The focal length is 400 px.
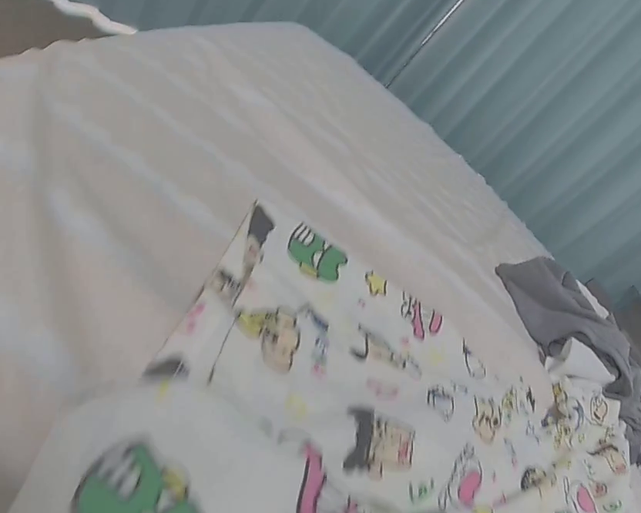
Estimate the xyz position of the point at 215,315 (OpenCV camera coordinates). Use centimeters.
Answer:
(-5.2, 2.9, 19.1)

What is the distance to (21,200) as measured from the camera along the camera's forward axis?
0.545 feet

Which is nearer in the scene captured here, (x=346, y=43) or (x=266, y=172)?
(x=266, y=172)

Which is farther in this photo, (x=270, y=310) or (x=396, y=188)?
(x=396, y=188)

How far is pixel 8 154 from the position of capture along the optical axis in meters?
0.178

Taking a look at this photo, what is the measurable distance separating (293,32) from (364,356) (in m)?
0.944

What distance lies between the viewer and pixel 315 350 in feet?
0.730

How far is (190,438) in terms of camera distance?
0.132 m

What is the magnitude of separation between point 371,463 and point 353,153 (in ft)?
1.392

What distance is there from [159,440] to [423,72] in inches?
58.04

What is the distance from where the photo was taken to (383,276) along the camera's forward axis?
0.346 meters

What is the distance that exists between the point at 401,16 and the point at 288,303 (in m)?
1.359

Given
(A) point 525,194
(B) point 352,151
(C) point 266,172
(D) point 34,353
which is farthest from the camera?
(A) point 525,194

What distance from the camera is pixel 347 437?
190mm

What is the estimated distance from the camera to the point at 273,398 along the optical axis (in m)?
0.178

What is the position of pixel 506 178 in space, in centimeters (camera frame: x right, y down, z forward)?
(72.0, -31.6, 150.4)

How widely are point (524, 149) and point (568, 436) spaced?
4.304 ft

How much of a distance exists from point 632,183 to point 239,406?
1.831 metres

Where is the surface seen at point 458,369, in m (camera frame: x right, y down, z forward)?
(0.118, 0.092, 0.321)

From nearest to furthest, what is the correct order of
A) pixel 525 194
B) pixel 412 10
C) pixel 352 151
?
pixel 352 151 → pixel 412 10 → pixel 525 194

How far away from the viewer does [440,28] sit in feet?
4.131

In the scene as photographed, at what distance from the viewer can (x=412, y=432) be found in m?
0.224

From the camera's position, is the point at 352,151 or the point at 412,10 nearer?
the point at 352,151
